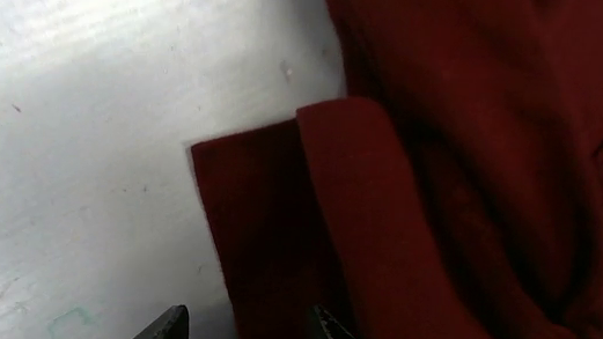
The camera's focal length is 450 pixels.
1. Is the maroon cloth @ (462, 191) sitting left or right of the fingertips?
Right
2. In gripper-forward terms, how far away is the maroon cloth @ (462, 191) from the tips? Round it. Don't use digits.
Three centimetres
